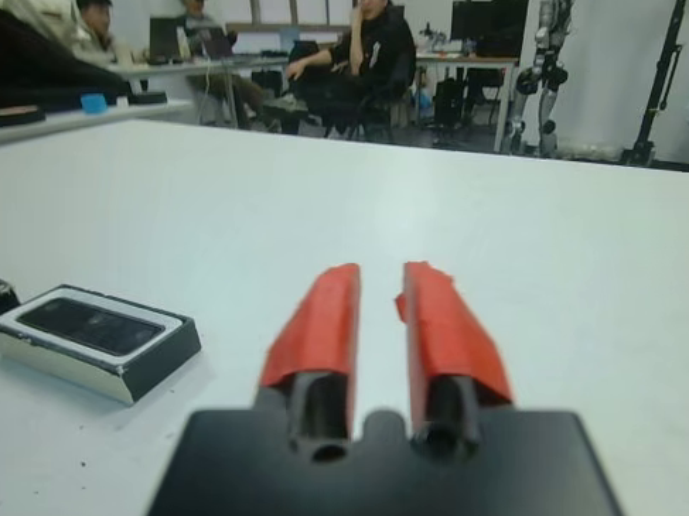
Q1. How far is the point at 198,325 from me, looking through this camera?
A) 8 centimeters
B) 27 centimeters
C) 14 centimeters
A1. B

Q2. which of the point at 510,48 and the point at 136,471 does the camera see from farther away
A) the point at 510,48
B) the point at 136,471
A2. A

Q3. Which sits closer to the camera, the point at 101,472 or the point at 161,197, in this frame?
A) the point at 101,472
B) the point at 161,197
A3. A

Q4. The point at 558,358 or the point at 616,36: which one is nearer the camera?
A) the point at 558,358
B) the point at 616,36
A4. A

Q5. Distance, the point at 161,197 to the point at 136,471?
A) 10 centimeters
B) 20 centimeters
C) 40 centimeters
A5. C

